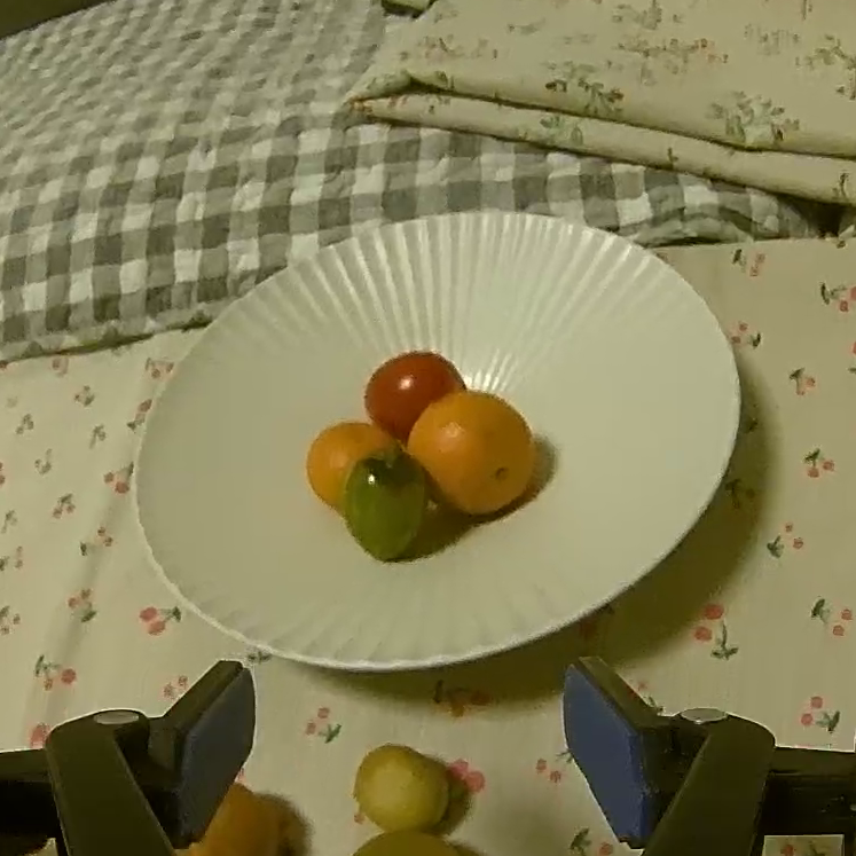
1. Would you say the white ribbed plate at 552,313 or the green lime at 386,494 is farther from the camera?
the white ribbed plate
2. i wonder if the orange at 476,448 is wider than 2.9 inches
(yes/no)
no
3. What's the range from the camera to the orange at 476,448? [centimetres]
27.6 centimetres
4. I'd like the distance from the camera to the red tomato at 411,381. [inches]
12.0 inches
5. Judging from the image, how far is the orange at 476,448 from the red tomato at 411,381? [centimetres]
4.3 centimetres
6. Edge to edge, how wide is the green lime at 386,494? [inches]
1.0 inches
